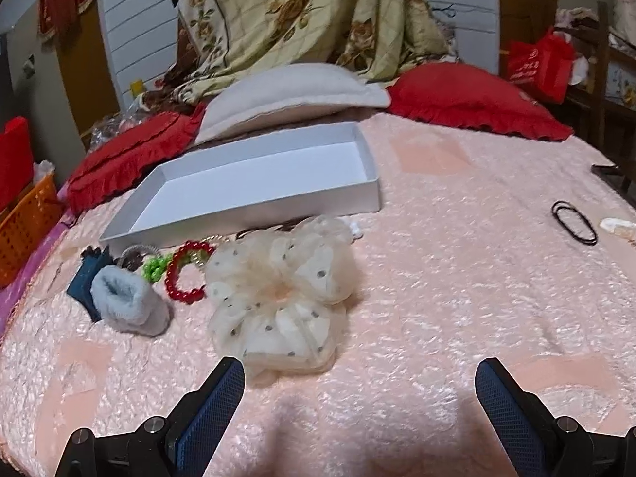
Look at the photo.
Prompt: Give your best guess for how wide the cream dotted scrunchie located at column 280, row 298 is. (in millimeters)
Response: Around 97 mm across.

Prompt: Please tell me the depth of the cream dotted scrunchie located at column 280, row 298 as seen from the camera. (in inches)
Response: Roughly 7.1 in from the viewpoint.

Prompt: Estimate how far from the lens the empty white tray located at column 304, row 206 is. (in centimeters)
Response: About 26.9 cm.

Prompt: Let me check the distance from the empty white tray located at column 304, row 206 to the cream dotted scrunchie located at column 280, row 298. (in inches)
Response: Estimated: 4.7 in.

